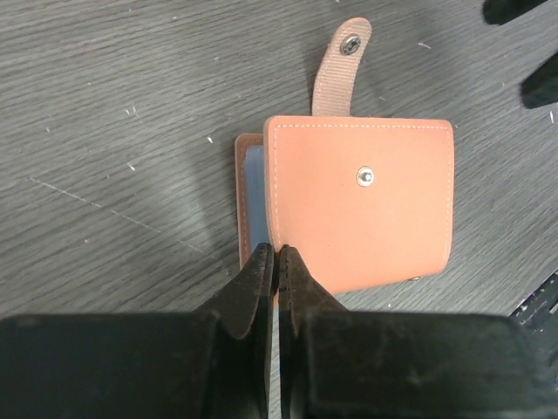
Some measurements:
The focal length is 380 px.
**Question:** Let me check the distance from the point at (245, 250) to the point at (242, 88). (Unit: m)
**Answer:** 0.073 m.

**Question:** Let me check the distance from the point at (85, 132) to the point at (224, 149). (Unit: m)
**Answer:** 0.055 m.

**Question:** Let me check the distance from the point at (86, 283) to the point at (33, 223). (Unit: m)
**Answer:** 0.029 m.

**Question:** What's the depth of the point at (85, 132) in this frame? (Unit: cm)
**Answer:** 14.4 cm.

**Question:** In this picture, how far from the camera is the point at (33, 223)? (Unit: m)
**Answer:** 0.135 m.

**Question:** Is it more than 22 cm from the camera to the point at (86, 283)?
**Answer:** Nope.

